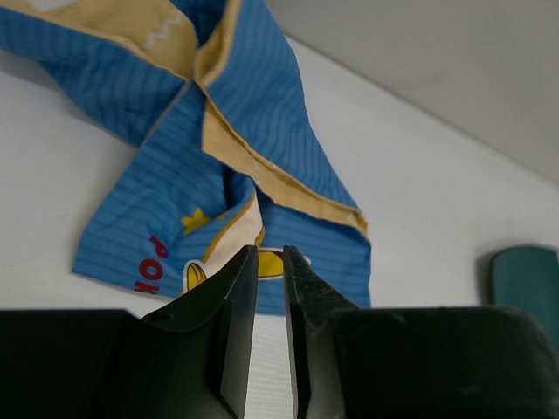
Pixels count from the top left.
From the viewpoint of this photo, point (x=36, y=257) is 10.5 inches away.
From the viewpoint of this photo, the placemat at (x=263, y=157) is 12.8 inches away.
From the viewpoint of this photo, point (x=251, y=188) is 11.7 inches away.
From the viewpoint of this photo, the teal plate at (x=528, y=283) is 20.4 inches away.
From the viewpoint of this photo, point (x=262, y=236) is 12.3 inches away.
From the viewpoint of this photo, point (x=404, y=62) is 17.1 inches away.
